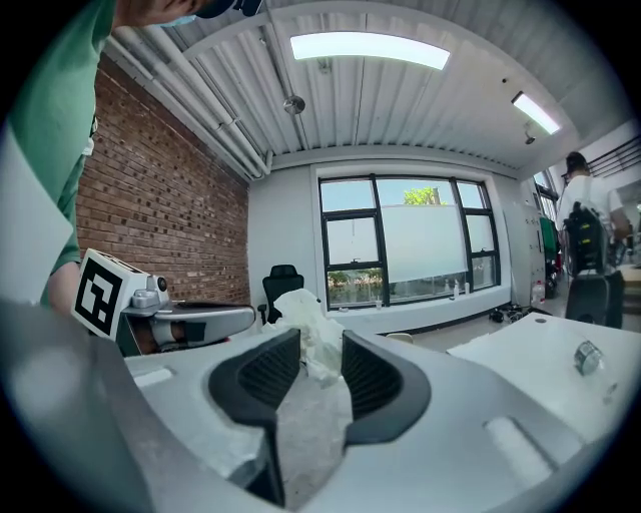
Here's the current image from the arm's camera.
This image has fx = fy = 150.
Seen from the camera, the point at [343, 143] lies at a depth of 6.6 ft.
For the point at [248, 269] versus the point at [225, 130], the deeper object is the point at [248, 269].
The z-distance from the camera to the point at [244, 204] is 7.0 ft.
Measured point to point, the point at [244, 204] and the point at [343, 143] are 5.9 ft apart.
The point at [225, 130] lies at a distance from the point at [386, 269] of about 9.1 ft.
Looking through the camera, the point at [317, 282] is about 6.8 ft away.
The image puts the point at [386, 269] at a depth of 7.3 ft.
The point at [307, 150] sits 6.9 ft from the camera.
